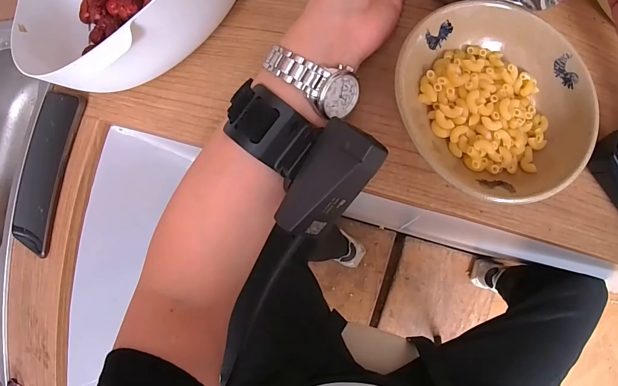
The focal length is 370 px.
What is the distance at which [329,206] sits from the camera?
0.200m

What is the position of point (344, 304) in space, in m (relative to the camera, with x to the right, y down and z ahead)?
(0.095, 0.306, 0.964)

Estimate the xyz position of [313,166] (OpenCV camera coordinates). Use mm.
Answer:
(3, -15, 198)

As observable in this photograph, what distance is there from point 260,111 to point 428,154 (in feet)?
0.313

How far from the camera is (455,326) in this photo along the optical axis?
0.891 m

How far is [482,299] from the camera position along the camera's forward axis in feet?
2.910

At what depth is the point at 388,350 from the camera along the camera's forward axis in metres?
0.522

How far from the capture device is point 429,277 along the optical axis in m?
0.926

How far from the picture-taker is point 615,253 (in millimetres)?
196

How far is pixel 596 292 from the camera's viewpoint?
0.421 meters

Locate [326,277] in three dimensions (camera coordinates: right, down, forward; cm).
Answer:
(4.6, 23.3, 98.4)

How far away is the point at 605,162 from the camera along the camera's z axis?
0.577ft

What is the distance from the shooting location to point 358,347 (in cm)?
51.7

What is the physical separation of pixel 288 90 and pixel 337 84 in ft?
0.096
